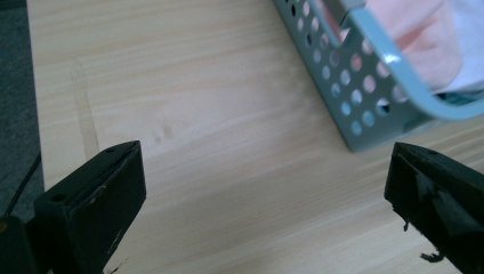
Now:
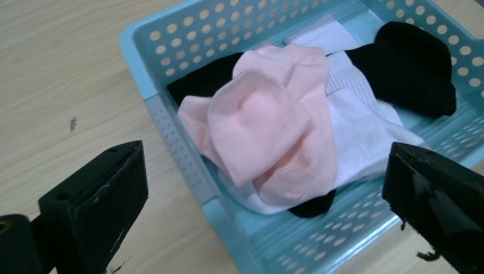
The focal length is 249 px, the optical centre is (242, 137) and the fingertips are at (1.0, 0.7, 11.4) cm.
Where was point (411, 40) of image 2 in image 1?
out of view
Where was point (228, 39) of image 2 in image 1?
out of view
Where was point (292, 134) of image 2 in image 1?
[416, 17]
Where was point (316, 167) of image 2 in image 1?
[443, 50]
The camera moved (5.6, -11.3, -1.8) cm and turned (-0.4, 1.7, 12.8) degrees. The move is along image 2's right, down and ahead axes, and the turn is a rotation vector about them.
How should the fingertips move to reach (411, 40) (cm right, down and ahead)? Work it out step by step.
In image 1: out of view, so can't triangulate
Estimated depth ≈ 26.4 cm
Right of the camera ≈ 18.2 cm
Down from the camera ≈ -10.4 cm
Offset = (right, down, depth) - fingertips = (18.2, -10.4, 26.4) - (1.0, 0.7, 11.4) = (17.2, -11.1, 15.0) cm
Would the fingertips close on that exact spot? no
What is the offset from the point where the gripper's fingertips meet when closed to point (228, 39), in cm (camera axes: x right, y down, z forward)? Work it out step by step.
In image 1: out of view, so can't triangulate
Estimated depth ≈ 25.0 cm
Right of the camera = (x - centre x) × depth / focal length = (228 - 242) × 25.0 / 249 = -1.4 cm
Down from the camera = (y - centre y) × depth / focal length = (39 - 137) × 25.0 / 249 = -9.8 cm
Offset = (right, down, depth) - fingertips = (-1.4, -9.8, 25.0) - (1.0, 0.7, 11.4) = (-2.4, -10.5, 13.6) cm
Would the fingertips close on that exact spot? no
